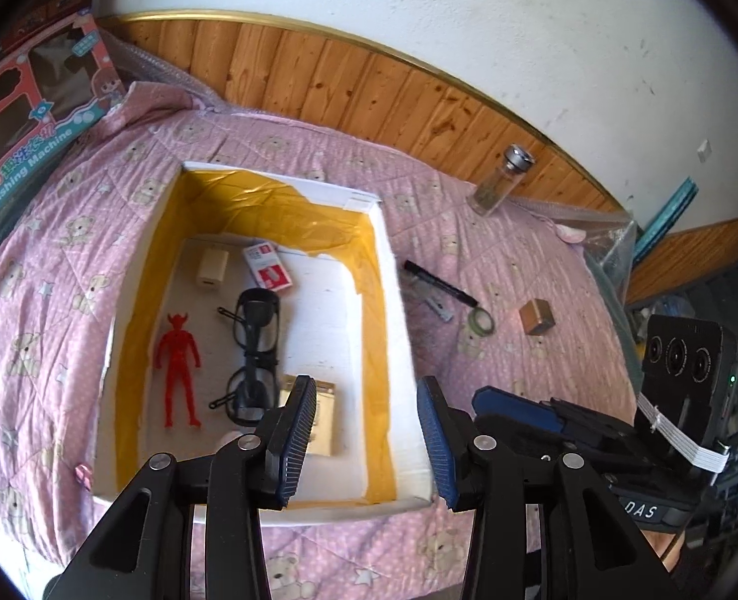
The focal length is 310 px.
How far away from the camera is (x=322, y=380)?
321 mm

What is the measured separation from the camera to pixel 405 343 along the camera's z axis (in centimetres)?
23.6

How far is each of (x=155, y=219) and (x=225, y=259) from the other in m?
0.115

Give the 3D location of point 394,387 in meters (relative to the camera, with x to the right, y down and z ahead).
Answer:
(0.021, 0.071, 0.243)

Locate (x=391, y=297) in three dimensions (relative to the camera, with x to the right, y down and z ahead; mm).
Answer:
(20, -2, 270)

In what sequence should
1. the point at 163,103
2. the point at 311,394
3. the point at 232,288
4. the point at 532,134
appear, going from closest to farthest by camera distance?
1. the point at 311,394
2. the point at 232,288
3. the point at 163,103
4. the point at 532,134

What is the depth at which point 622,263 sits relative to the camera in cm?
87.7

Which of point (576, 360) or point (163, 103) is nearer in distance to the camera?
point (163, 103)

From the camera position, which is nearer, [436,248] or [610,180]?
[436,248]

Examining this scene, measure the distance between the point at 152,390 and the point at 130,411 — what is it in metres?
0.054

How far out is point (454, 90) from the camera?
0.539 m

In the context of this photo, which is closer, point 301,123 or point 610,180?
point 301,123

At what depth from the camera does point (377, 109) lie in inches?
22.98

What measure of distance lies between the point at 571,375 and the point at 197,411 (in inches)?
24.69

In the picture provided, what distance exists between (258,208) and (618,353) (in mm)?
935

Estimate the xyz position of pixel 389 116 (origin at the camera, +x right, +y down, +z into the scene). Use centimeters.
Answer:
(4.7, -41.0, 59.8)

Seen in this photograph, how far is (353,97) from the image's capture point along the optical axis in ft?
1.817

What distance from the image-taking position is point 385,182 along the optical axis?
575 millimetres

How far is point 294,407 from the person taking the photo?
96mm

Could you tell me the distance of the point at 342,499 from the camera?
0.840 feet

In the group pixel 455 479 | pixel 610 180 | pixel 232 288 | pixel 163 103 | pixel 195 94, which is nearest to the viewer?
pixel 455 479

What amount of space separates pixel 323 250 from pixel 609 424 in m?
0.363

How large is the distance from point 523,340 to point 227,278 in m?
0.478
